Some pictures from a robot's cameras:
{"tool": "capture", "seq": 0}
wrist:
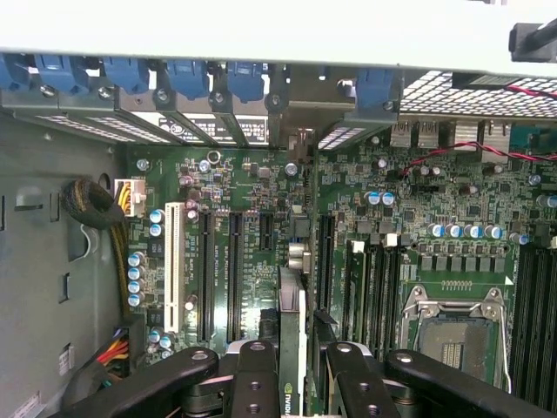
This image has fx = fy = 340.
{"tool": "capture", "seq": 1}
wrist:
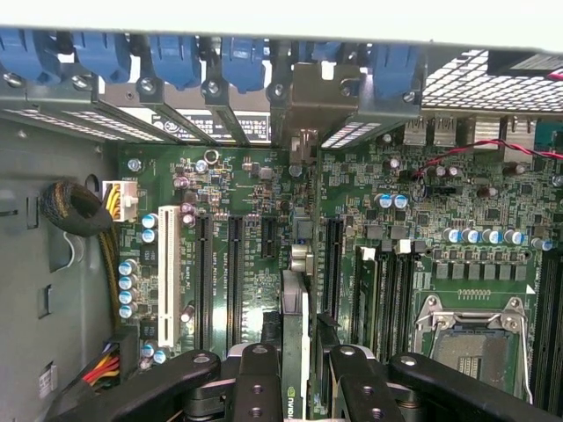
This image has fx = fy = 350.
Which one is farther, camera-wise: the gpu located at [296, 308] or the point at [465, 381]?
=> the gpu located at [296, 308]
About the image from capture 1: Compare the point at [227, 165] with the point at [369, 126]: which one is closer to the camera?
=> the point at [369, 126]
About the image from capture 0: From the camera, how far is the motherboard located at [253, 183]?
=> 0.234 m
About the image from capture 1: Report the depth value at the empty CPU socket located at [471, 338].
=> 0.228 m
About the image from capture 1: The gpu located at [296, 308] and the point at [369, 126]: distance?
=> 0.076 m
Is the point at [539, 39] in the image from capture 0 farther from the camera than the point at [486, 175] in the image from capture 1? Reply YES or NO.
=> NO
